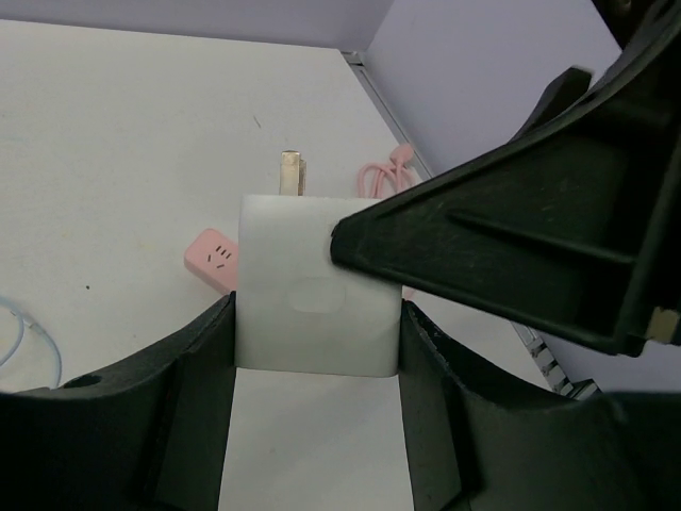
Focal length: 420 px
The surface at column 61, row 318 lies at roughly 35.9 cm from the camera.
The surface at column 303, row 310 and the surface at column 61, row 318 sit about 32.8 cm from each other.
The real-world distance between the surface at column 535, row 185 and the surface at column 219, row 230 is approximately 40.3 cm.
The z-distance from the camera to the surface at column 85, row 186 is 42.5 cm.
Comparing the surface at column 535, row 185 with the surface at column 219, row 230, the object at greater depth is the surface at column 219, row 230.
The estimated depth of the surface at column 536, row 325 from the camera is 11.4 cm.
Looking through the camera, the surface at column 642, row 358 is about 57.4 cm away.
